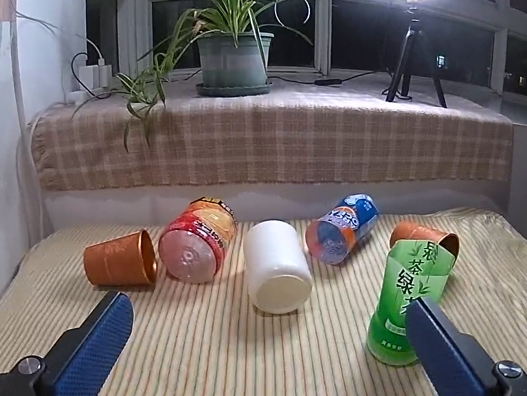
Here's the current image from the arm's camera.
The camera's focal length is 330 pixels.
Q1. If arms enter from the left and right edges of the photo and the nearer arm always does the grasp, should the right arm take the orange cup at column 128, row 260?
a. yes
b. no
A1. b

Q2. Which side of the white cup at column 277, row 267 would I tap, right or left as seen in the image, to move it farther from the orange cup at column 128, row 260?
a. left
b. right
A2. a

